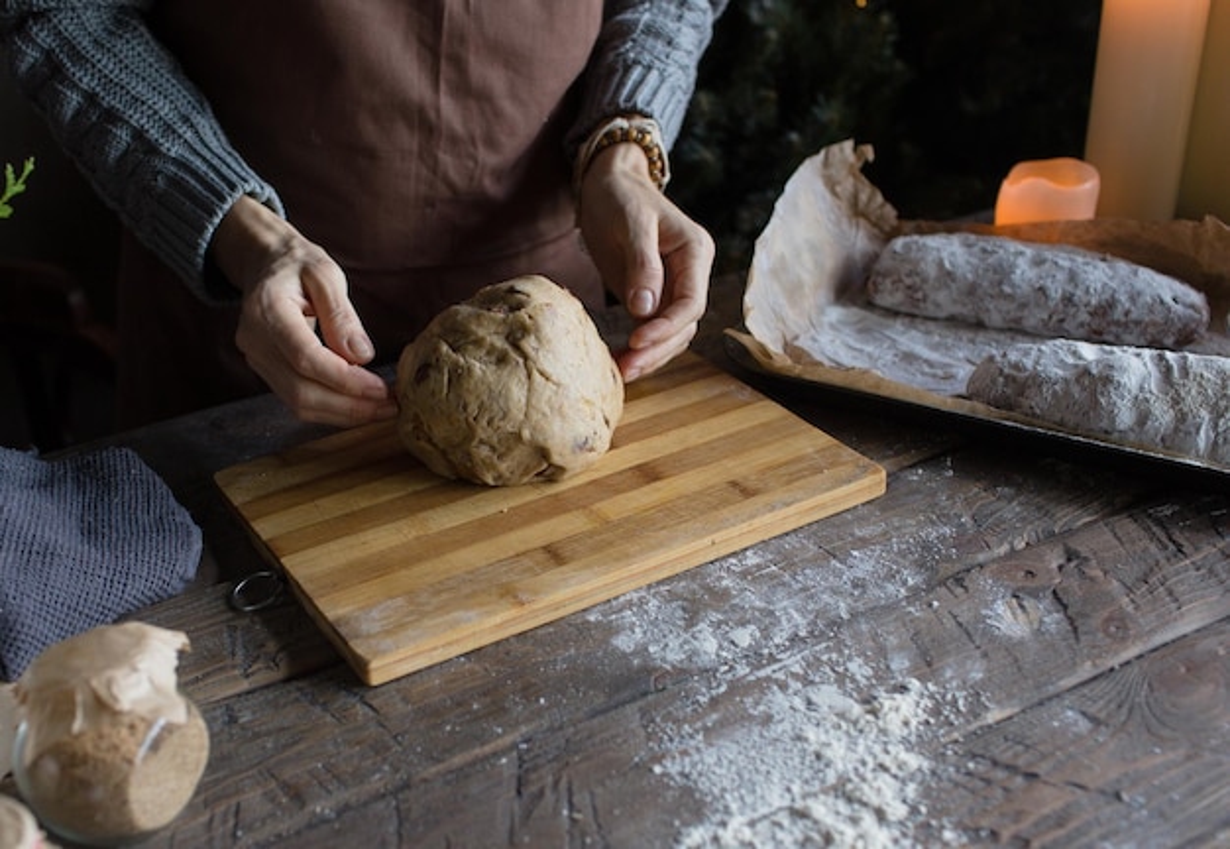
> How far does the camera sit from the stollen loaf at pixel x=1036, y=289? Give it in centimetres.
~138.4 centimetres.
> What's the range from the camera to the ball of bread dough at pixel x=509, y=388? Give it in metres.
~1.174 metres.
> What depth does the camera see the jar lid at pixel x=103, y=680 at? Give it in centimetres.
~91.5 centimetres.
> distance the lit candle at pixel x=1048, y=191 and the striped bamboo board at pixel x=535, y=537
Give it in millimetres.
~571 millimetres.
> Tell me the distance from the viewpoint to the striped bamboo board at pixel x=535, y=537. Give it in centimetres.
~114.8 centimetres.
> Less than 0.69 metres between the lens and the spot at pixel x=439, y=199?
No.
